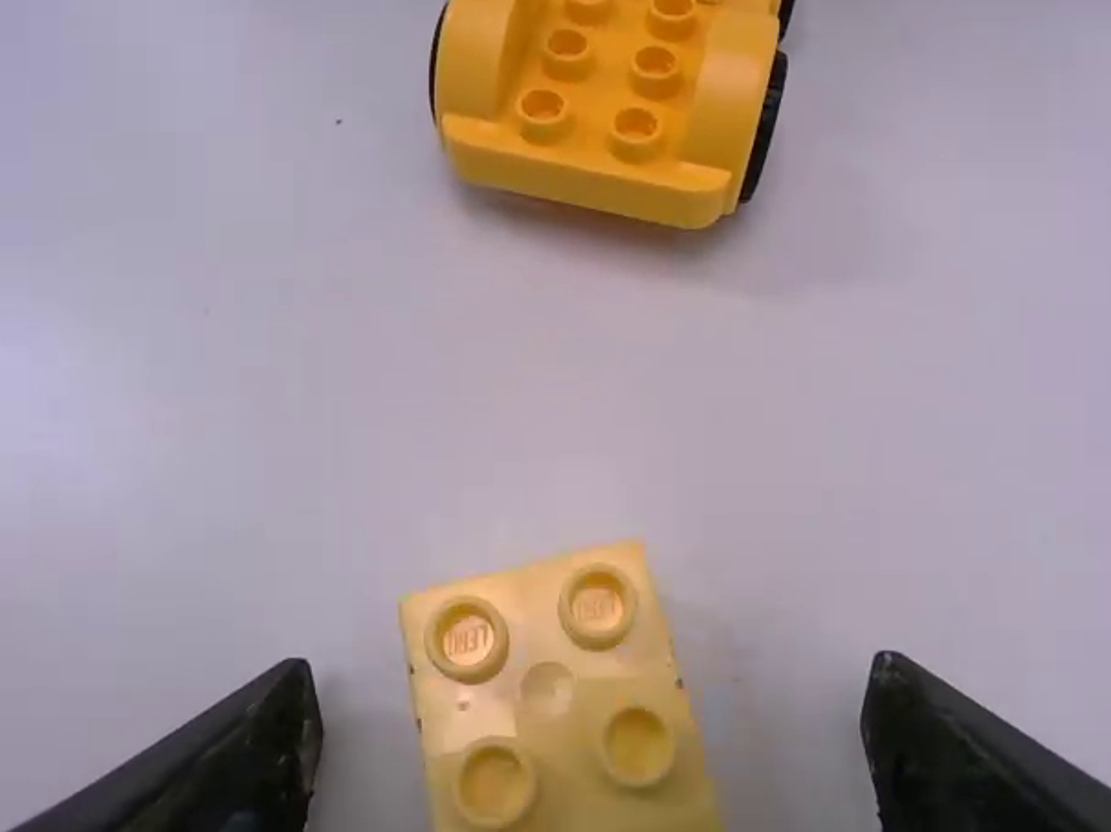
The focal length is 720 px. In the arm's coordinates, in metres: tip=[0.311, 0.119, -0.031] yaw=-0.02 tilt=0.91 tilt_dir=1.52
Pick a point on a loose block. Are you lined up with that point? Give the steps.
Loose block: at (565, 717)
Where the gripper would land if lowered straight down: (594, 697)
Error right in the image ≈ -0.004 m
Error up in the image ≈ -0.004 m
Image right, in the arm's axes = (cos(yaw), sin(yaw)) = (cos(-0.02), sin(-0.02)) = (1.000, -0.020)
Image up, in the arm's axes = (-sin(yaw), cos(yaw)) = (0.020, 1.000)
Move = error right · image right + error up · image up = -0.004 · (1.000, -0.020) + (-0.004) · (0.020, 1.000) = (-0.004, -0.004) m
Goal = tip + move = (0.311, 0.119) + (-0.004, -0.004) = (0.307, 0.115) m
Distance to move = √((-0.004)² + (-0.004)²) = 0.006 m
Lined up (within 0.02 m)? 0.006 < 0.02, so yes
